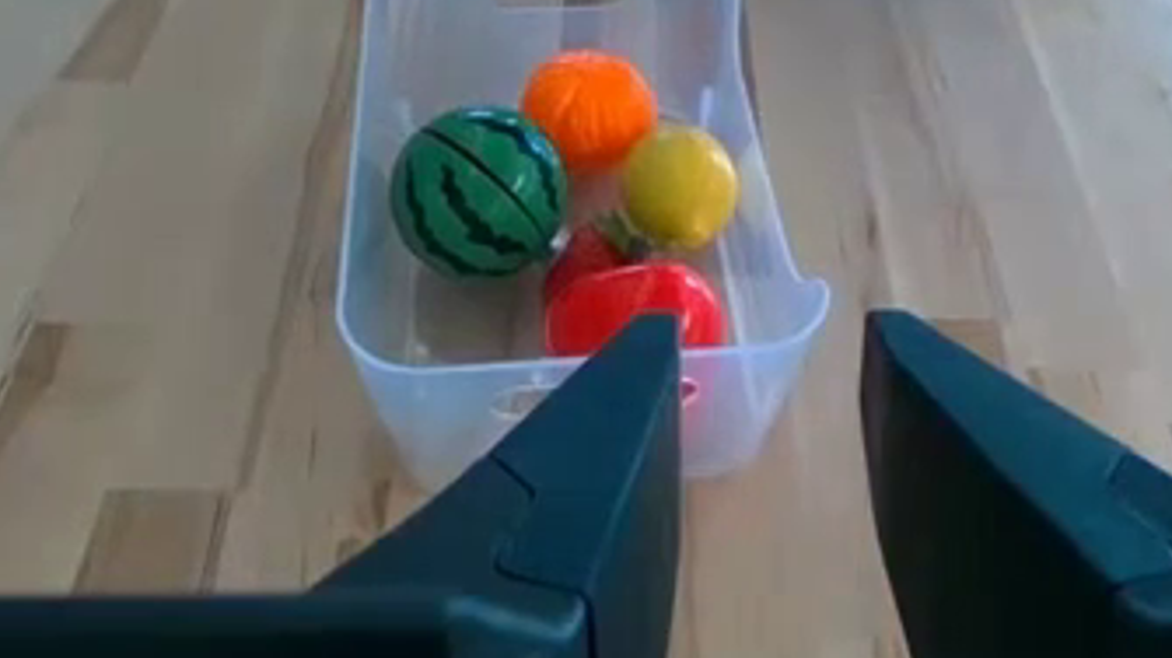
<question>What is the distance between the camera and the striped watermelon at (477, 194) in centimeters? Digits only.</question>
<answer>38.7</answer>
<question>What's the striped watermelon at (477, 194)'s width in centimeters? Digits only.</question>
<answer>6.0</answer>
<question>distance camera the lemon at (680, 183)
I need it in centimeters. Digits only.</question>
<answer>40.4</answer>
